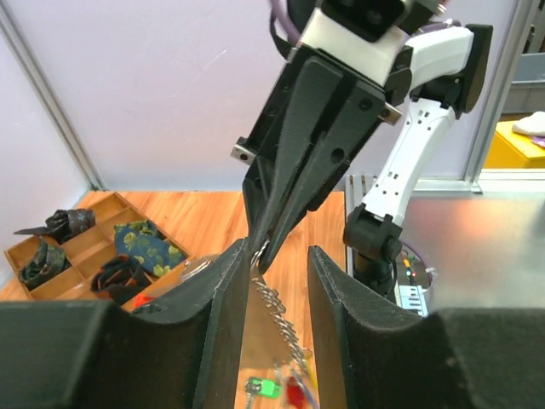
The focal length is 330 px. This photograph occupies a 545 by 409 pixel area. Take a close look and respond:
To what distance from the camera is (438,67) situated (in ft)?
1.383

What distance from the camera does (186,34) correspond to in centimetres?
68.6

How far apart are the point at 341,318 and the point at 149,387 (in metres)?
0.038

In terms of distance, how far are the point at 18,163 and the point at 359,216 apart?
763 millimetres

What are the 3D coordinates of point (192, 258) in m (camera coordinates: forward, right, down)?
(0.635, -0.162, 0.097)

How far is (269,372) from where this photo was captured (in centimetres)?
50.1

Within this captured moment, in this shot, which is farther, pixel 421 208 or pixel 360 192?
pixel 360 192

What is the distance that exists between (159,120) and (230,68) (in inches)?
9.19

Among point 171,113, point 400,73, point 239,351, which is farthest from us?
point 171,113

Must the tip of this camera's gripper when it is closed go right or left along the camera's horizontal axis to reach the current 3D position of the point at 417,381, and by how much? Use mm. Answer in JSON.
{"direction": "right", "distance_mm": 17}

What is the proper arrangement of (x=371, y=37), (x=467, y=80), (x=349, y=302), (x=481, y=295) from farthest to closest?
(x=481, y=295), (x=467, y=80), (x=371, y=37), (x=349, y=302)

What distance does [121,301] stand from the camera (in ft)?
1.860

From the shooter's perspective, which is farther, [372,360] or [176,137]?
[176,137]

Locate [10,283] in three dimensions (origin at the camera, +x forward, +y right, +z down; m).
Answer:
(0.694, -0.565, 0.160)

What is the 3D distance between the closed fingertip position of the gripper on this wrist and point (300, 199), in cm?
4.9

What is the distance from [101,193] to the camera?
929 mm

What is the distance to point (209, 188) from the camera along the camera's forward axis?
3.079ft

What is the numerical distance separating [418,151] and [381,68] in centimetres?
35.1

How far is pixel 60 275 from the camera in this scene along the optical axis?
2.080 feet

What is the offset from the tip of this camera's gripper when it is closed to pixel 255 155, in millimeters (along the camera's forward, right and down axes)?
(80, -14, -54)

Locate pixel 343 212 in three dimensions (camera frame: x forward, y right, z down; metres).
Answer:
(0.763, 0.151, 0.011)

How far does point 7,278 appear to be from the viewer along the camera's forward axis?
2.309ft

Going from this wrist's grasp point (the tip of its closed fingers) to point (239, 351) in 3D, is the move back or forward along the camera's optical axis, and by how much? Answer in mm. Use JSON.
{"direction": "back", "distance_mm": 29}

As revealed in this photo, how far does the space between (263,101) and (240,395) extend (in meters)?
0.583

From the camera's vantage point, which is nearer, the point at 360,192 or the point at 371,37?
the point at 371,37

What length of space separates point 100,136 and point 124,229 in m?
0.351

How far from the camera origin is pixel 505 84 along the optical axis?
651mm
